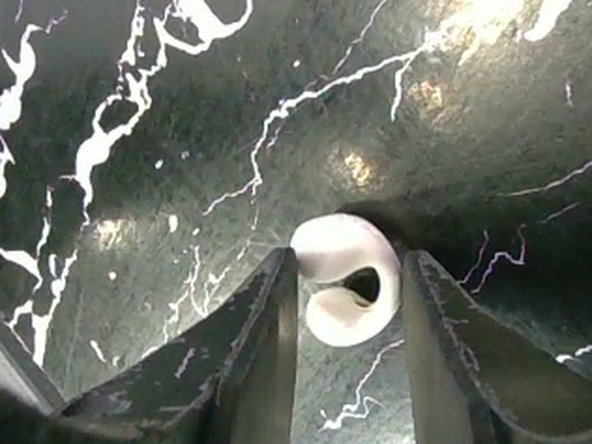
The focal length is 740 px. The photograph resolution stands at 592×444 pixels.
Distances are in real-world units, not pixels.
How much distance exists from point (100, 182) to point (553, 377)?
0.145 meters

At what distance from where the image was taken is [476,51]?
13.3 centimetres

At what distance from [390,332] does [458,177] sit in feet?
0.129

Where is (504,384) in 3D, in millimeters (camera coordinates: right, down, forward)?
(23, 18, 80)

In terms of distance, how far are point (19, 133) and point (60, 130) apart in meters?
0.018

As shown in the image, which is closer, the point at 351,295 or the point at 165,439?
the point at 165,439

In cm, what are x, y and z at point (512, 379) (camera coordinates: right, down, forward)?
(2.4, 1.8, 8.2)

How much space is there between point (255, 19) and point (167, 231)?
0.061 metres

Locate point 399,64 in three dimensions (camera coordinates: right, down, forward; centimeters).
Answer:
(2.1, -3.1, 14.2)

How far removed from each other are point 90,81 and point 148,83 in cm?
2.1

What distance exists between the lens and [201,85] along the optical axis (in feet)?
0.562

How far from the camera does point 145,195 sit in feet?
0.629

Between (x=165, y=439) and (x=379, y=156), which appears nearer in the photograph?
(x=165, y=439)

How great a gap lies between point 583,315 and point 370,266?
4.3 cm

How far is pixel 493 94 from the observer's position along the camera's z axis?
133mm

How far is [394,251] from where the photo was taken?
0.154 m

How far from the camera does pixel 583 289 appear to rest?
5.25 inches

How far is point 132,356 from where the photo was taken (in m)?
0.211

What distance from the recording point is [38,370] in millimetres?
243

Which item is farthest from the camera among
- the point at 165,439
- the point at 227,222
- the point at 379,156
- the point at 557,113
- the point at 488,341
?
the point at 227,222

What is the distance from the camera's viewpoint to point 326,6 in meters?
0.148

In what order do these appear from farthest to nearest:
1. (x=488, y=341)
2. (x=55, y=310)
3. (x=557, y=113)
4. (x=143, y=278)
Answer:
(x=55, y=310) > (x=143, y=278) > (x=557, y=113) > (x=488, y=341)

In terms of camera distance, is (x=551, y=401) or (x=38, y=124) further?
(x=38, y=124)
